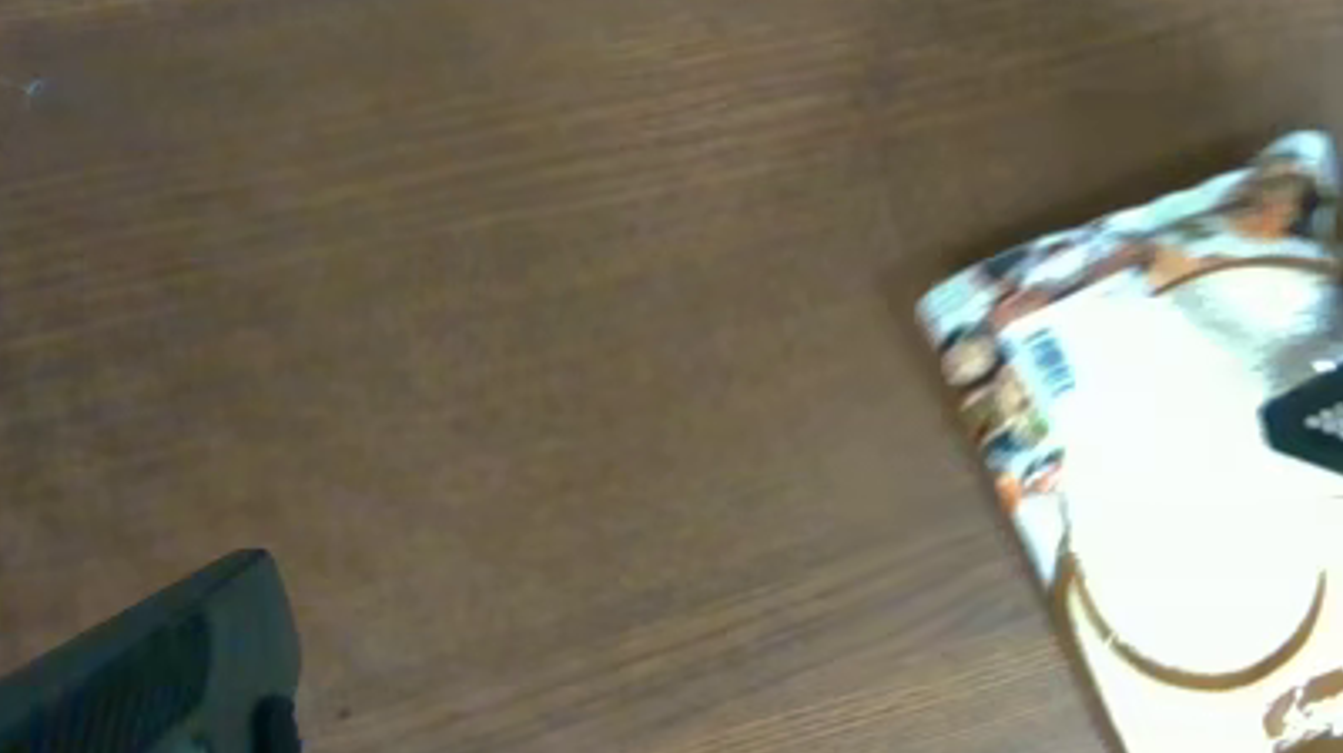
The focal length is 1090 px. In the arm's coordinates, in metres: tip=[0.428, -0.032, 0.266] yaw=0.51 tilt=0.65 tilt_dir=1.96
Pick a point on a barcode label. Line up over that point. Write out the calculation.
Barcode label: at (1039, 346)
Spot straight below the gripper: (758, 476)
Gap right in the image ≈ 0.097 m
Gap up in the image ≈ 0.044 m
Image right, in the arm's axes = (cos(yaw), sin(yaw)) = (cos(0.51), sin(0.51)) = (0.873, 0.488)
Image up, in the arm's axes = (-sin(yaw), cos(yaw)) = (-0.488, 0.873)
Move = gap right × image right + gap up × image up = 0.097 × (0.873, 0.488) + 0.044 × (-0.488, 0.873) = (0.063, 0.086) m
Target = tip + move = (0.428, -0.032) + (0.063, 0.086) = (0.491, 0.054) m
Length of the move = √(0.063² + 0.086²) = 0.107 m
Already lined up (within 0.02 m)? 0.107 ≥ 0.02, so no
